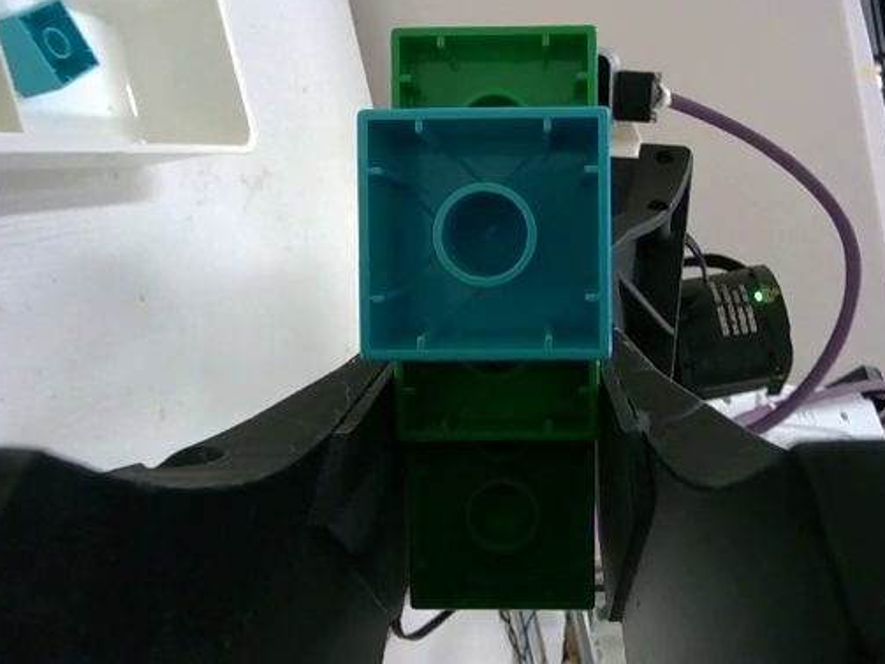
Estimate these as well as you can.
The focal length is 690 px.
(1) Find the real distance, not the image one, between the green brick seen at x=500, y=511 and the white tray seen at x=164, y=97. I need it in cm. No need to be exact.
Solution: 35
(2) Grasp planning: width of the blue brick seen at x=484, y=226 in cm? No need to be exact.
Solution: 3
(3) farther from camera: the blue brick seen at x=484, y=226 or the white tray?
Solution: white tray
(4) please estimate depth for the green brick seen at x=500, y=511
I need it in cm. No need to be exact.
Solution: 11
